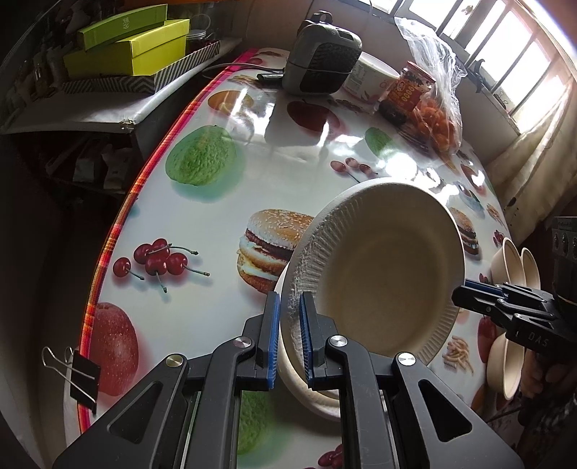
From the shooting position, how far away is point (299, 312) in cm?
11.8

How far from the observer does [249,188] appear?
0.673ft

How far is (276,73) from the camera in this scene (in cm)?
31.1

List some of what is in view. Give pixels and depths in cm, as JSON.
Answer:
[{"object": "tilted paper plate", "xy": [382, 274], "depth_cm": 15.2}]

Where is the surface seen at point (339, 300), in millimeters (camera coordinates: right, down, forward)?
(35, 39, 142)

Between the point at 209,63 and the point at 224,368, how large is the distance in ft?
1.739

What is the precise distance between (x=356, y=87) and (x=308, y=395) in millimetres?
479

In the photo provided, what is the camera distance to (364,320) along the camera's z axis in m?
0.146

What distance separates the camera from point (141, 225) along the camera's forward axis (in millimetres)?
164

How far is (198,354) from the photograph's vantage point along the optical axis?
139 millimetres

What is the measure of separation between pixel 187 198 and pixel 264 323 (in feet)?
0.473

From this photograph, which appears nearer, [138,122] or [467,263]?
[138,122]

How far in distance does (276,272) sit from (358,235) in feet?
0.243

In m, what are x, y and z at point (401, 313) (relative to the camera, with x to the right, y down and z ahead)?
(0.091, 0.057, 0.154)

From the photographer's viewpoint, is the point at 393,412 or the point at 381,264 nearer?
the point at 393,412

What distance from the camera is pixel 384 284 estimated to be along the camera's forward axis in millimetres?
152

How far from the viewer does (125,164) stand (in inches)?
15.92

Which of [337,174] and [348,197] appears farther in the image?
[337,174]
